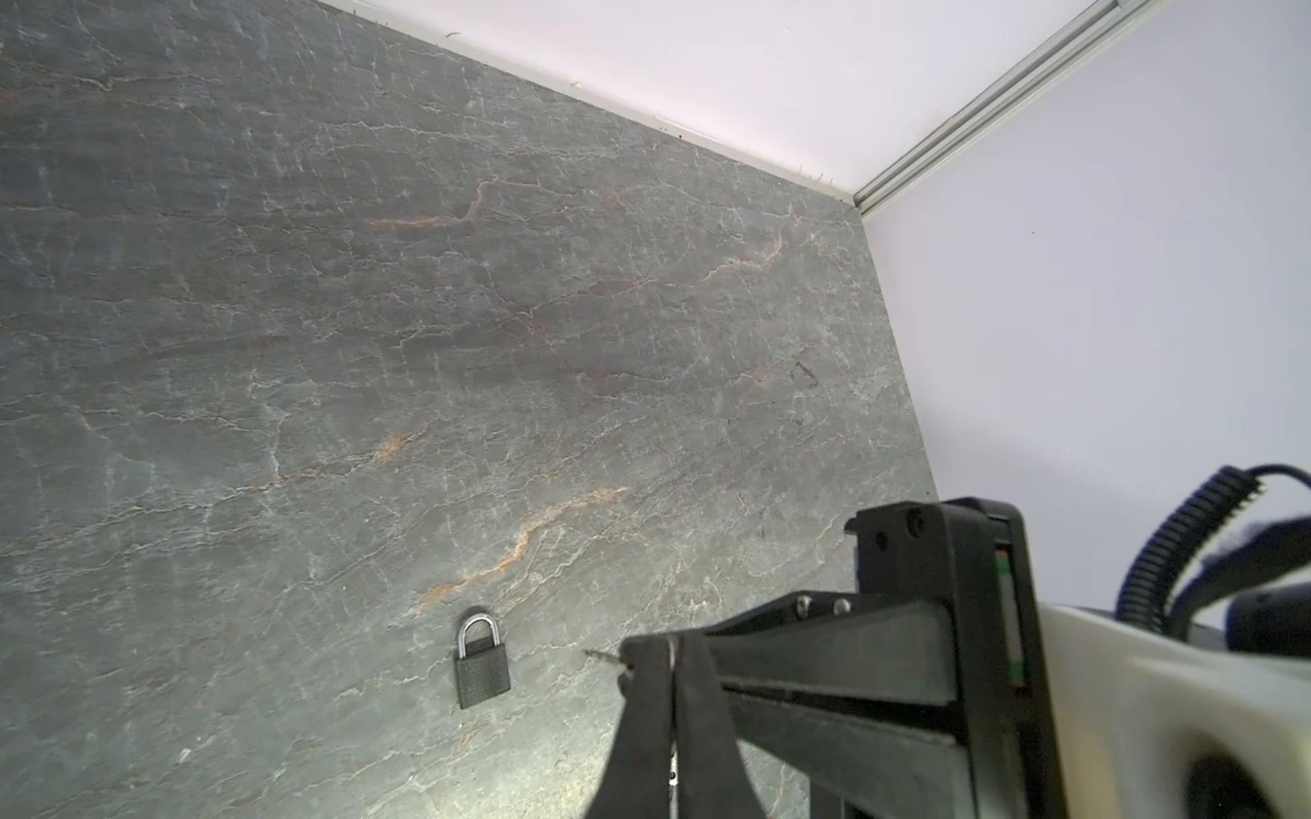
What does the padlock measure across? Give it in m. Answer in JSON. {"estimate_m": 0.032}
